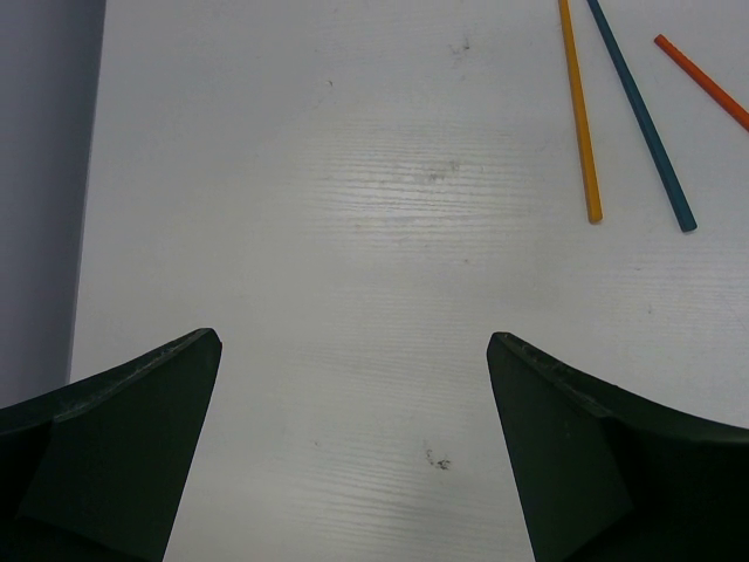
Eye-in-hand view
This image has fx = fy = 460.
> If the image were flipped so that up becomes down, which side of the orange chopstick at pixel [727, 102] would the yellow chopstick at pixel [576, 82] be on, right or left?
Left.
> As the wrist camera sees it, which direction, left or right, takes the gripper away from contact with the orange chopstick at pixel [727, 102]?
Left.
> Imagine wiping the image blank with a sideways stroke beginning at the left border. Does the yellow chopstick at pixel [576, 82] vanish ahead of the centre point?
No.
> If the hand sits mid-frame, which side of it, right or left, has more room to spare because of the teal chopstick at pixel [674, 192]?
Left.
